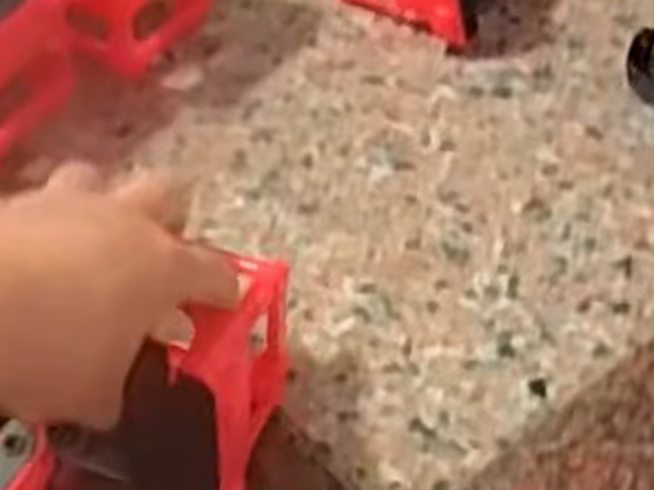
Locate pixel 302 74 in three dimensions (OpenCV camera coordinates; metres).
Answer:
(-0.012, -0.081, 0.702)

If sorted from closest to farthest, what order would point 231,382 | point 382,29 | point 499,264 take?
point 231,382 → point 499,264 → point 382,29

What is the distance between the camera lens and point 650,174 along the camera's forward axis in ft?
2.13

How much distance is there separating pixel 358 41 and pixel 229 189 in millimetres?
110

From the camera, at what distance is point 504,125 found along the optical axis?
2.204 ft

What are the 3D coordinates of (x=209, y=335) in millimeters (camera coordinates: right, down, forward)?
(-40, 31, 503)

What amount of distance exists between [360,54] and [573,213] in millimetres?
140

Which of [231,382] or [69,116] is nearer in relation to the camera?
[231,382]

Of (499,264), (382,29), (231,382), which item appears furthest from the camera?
(382,29)

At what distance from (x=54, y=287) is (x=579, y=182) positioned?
12.16 inches

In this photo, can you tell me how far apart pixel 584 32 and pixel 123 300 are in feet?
1.14

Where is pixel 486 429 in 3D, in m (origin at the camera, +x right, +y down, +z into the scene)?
(0.062, 0.071, 0.571)

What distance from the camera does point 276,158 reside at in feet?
2.20

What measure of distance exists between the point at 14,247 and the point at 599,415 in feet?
0.88

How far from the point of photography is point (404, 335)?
1.972ft

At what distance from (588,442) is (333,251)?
0.14 meters

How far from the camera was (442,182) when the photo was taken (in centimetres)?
65.2

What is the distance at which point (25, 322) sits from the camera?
0.39 m

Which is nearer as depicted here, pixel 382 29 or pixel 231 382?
pixel 231 382

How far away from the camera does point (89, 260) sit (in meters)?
0.42

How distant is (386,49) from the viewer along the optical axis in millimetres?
710

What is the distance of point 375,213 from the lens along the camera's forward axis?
643 millimetres
